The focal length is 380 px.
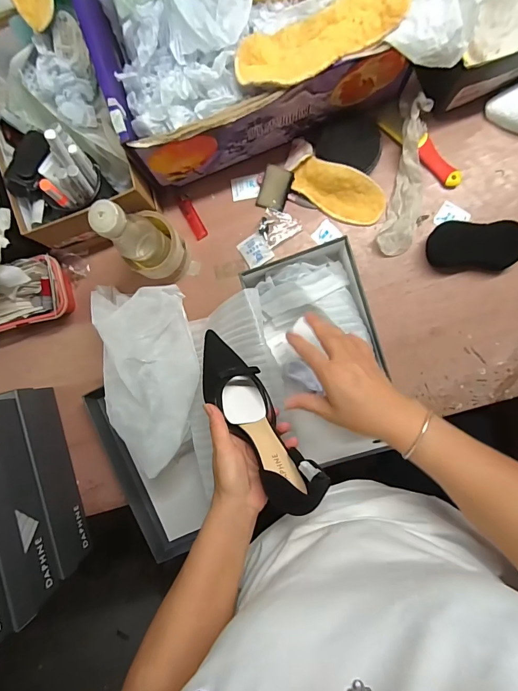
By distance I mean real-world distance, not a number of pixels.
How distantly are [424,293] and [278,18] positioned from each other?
41.0 centimetres

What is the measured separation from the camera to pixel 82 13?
49.5cm

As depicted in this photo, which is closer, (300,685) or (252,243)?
(300,685)

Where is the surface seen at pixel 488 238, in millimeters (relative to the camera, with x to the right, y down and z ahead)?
(332, -152, 579)

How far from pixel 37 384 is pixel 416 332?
63.2 centimetres

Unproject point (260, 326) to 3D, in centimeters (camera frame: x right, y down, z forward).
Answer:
(0.0, -2.3, 52.5)

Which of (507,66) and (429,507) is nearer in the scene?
(429,507)

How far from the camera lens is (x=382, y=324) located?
59.8cm

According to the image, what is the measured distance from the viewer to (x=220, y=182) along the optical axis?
63.7 centimetres

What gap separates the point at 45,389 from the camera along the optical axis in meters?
0.619

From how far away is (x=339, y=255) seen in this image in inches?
23.44

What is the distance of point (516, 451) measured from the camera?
1.053m

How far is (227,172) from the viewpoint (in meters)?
0.638

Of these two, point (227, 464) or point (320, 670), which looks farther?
point (227, 464)

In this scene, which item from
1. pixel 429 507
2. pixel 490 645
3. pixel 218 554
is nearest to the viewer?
pixel 490 645

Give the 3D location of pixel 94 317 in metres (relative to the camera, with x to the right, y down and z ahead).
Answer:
(-0.248, -0.040, 0.558)

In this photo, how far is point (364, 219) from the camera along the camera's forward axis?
61.0cm

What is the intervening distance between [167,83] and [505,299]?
550mm

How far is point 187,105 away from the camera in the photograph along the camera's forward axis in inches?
19.57

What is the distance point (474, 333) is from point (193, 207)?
485 millimetres

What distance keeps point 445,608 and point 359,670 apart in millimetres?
68

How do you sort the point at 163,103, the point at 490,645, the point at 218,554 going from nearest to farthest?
the point at 490,645 < the point at 218,554 < the point at 163,103

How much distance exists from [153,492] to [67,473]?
0.154m
